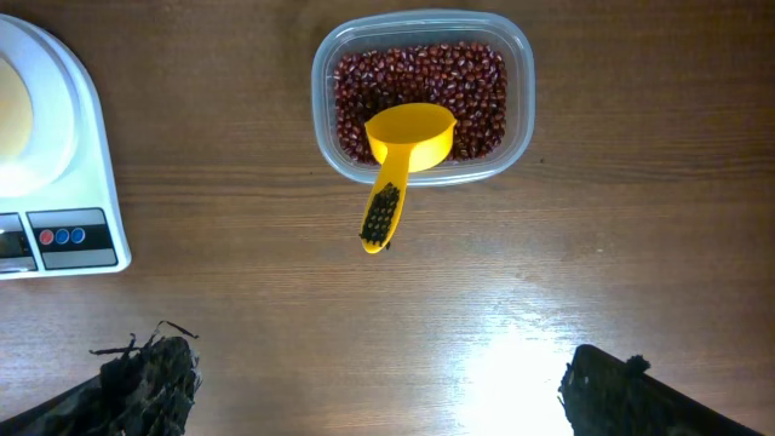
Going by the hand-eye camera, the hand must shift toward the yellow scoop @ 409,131 up.
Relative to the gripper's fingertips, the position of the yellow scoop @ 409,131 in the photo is higher.
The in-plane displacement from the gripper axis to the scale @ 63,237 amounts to 29 cm to the left and 9 cm down.
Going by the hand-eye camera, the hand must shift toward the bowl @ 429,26 up.
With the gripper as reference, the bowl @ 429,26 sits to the right.
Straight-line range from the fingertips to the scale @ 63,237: 38 cm.
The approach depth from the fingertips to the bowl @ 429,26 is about 24 cm.
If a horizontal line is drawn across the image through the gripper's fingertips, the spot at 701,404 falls below it.
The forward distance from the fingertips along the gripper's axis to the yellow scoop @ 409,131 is 21 cm.
